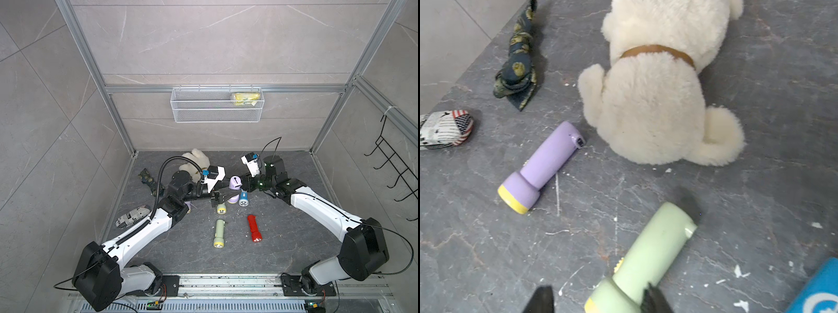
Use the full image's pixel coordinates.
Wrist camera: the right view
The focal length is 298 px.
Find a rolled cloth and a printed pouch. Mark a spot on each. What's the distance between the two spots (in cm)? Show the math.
Rolled cloth: pixel (521, 52), depth ≈ 49.9 cm
Printed pouch: pixel (437, 128), depth ≈ 49.8 cm
Offset in the image plane ≈ 18.3 cm
Depth offset = 49.9 - 49.8 = 0.1 cm
Distance = sqrt(offset in the image plane^2 + depth offset^2) = sqrt(18.3^2 + 0.1^2) = 18.3 cm
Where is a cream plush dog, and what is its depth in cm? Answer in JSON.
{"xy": [660, 72], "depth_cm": 28.1}
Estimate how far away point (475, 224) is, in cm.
41.6
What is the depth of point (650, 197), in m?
0.33
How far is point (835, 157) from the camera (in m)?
0.27
